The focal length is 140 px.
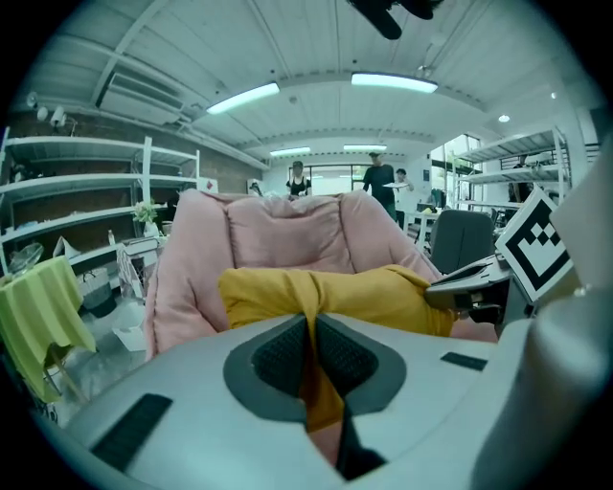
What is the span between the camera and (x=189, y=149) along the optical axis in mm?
2252

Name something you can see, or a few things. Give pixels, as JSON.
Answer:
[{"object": "pillow", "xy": [374, 291]}]

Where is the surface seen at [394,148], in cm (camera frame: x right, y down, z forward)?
(265.5, -288.7, 365.5)

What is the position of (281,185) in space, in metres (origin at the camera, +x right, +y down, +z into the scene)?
(-0.899, -1.882, 4.588)

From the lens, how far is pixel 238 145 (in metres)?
3.549

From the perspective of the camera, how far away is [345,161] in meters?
4.286

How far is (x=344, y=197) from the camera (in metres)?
0.521

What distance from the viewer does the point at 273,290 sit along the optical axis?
0.385 feet

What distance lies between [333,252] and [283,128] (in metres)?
3.984

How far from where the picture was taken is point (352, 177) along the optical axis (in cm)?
438.9

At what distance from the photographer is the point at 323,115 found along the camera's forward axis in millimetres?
2566

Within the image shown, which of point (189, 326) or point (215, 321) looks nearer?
point (189, 326)

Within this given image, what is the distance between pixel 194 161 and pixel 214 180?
0.575 metres

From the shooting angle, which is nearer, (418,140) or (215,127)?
(215,127)

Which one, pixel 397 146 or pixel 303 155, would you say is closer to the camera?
pixel 397 146

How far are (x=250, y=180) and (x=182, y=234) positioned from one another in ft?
15.938

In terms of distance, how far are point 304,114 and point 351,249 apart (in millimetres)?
3465

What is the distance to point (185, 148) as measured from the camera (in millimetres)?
2156
